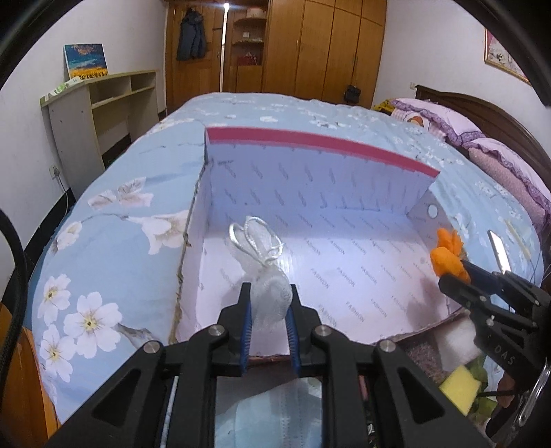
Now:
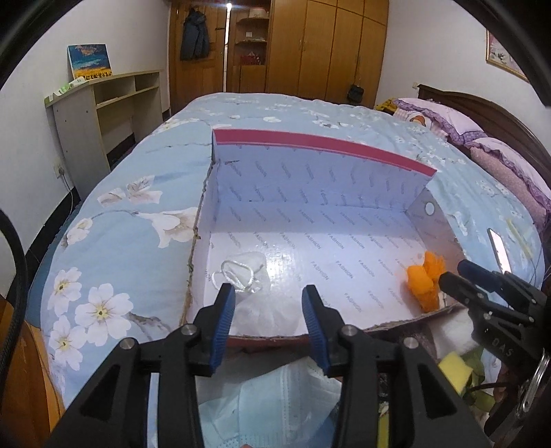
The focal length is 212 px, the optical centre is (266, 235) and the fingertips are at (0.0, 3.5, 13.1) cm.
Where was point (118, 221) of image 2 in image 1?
[107, 225]
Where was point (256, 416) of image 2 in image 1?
[253, 436]
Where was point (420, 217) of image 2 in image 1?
[422, 220]
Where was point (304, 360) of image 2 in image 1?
[304, 379]
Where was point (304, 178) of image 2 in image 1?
[303, 180]
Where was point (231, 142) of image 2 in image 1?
[225, 141]
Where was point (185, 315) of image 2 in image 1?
[175, 330]
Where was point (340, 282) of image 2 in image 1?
[341, 290]
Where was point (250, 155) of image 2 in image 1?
[245, 155]
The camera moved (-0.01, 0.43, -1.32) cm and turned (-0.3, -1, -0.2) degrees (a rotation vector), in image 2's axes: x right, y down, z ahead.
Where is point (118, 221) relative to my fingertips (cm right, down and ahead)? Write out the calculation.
Same point in image 1: (107, 225)
Lens distortion: too large to triangulate
Estimated depth ≈ 20.8 cm
Right of the camera ≈ -17.8 cm
Down from the camera ≈ -1.7 cm
From the fingertips = (right, down, depth) - fingertips = (-17.8, -1.7, 20.8) - (0.0, 3.5, 13.1) = (-17.8, -5.2, 7.7) cm
Would closing now pinch that exact spot? no
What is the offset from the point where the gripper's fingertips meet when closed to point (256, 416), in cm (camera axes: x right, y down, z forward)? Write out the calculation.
Same point in image 1: (253, 436)
Lens distortion: too large to triangulate
Estimated depth ≈ 8.9 cm
Right of the camera ≈ -0.6 cm
Down from the camera ≈ 10.4 cm
From the fingertips = (right, down, depth) - fingertips = (-0.6, 10.4, 8.9) - (0.0, 3.5, 13.1) = (-0.6, 6.9, -4.2) cm
Would closing now pinch that exact spot? no
